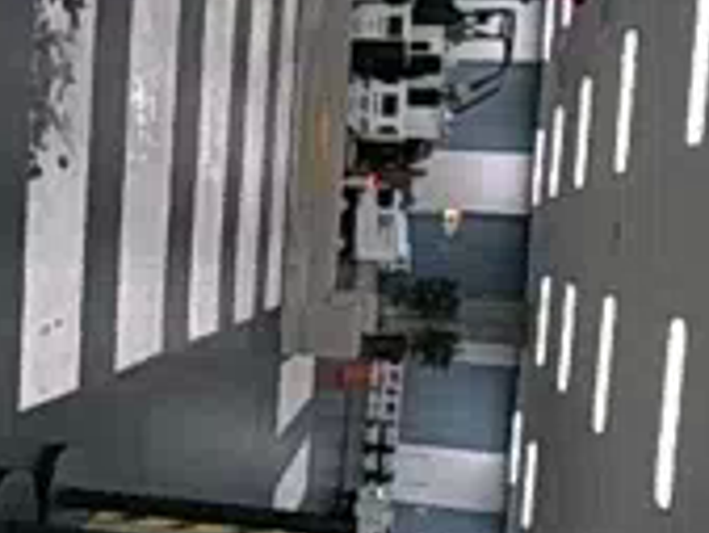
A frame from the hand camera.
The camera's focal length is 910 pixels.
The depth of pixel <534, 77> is 13.70 m.
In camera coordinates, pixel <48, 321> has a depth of 2.47 m.
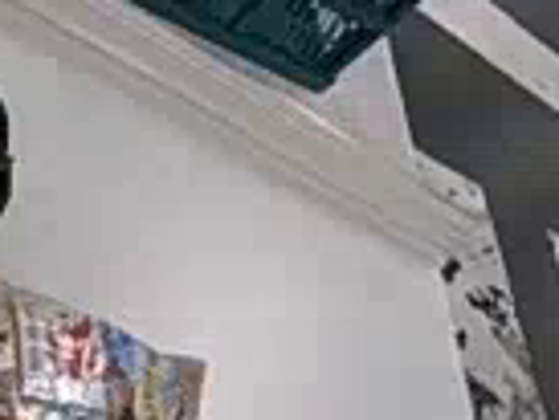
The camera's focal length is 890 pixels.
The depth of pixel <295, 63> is 0.59 m.
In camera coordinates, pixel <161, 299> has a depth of 0.40 m.
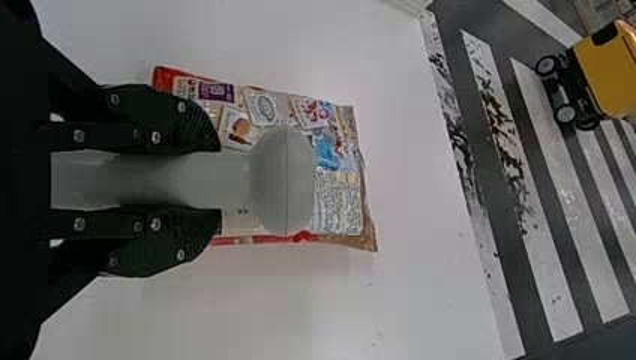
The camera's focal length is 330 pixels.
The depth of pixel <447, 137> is 0.54 m.
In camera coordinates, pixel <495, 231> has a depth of 1.88 m.
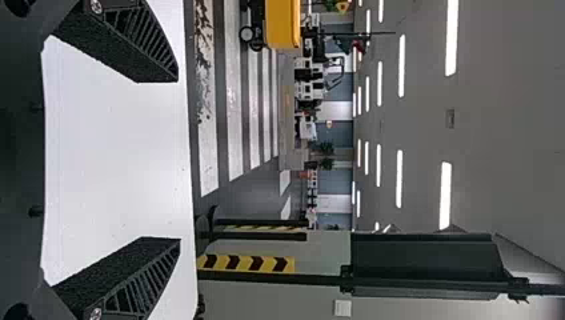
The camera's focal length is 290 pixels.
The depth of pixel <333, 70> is 11.35 m.
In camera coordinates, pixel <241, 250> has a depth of 2.40 m.
